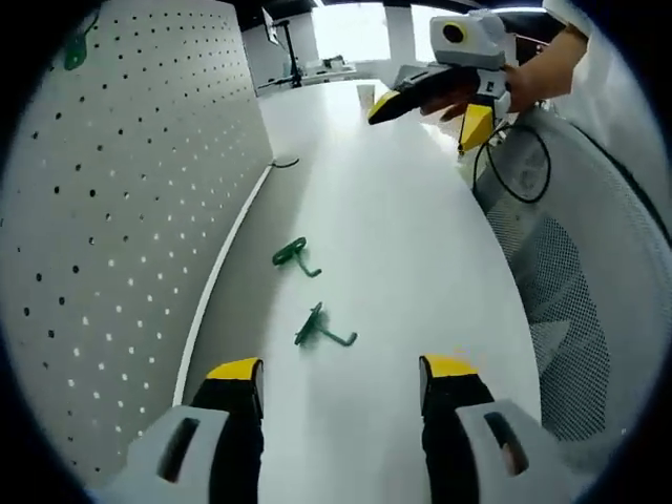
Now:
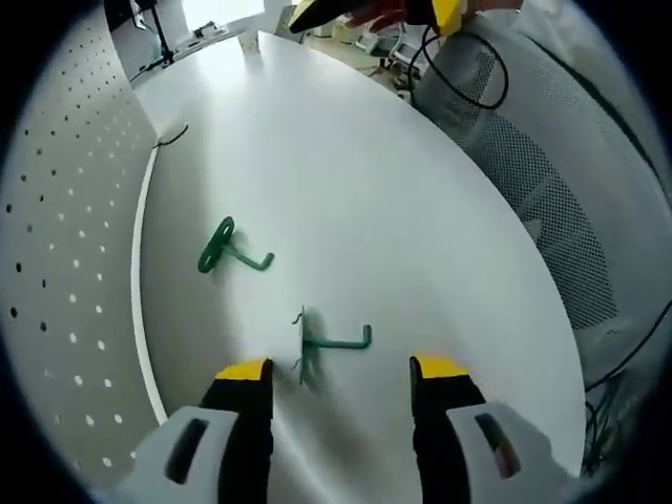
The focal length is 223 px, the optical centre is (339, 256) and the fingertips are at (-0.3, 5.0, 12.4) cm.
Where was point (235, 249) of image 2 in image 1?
[300, 258]
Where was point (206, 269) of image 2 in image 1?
[277, 262]
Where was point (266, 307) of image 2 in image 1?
[301, 298]
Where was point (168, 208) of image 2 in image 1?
[265, 215]
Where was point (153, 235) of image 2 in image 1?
[248, 230]
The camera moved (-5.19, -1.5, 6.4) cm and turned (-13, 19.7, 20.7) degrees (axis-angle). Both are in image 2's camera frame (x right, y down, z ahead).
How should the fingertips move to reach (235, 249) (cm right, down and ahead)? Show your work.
In image 1: (300, 258)
Lens distortion: too large to triangulate
Depth: about 15.2 cm
Right of the camera: about -7.6 cm
Down from the camera: about -0.5 cm
From the fingertips = (right, down, depth) - fingertips = (-7.6, -0.5, 15.2) - (-0.3, 5.0, 12.4) = (-7.3, -5.5, 2.8) cm
Between the fingers? no
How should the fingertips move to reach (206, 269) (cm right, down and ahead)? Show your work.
In image 1: (277, 262)
Lens distortion: too large to triangulate
Depth: about 13.7 cm
Right of the camera: about -9.4 cm
Down from the camera: about 0.9 cm
From the fingertips = (right, down, depth) - fingertips = (-9.4, 0.9, 13.7) - (-0.3, 5.0, 12.4) = (-9.1, -4.1, 1.3) cm
Between the fingers? no
